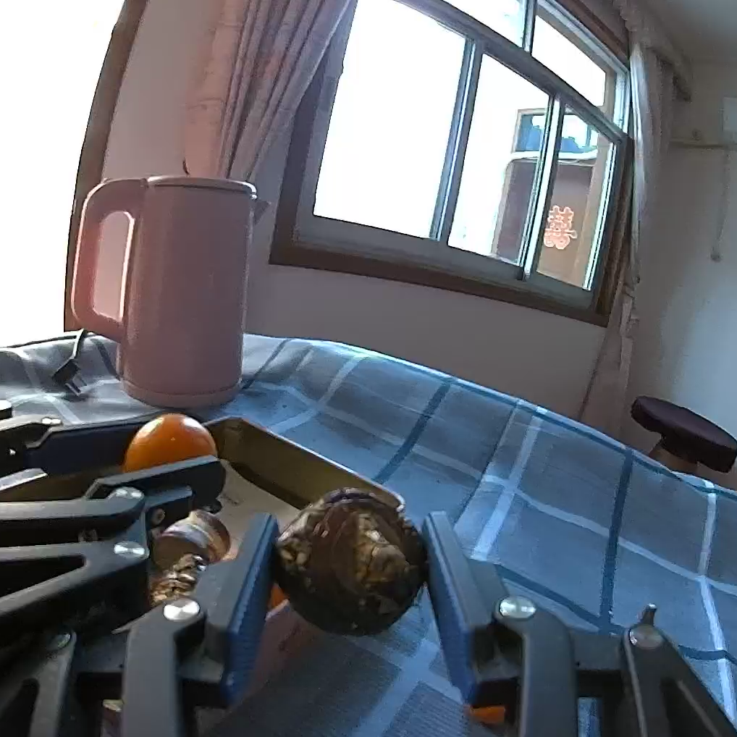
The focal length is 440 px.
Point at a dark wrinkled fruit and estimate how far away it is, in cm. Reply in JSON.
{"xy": [349, 562], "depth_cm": 10.0}
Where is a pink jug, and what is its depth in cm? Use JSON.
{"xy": [179, 297], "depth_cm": 39.1}
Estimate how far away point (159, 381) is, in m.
0.41
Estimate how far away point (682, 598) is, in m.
0.25
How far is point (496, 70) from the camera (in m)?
1.28
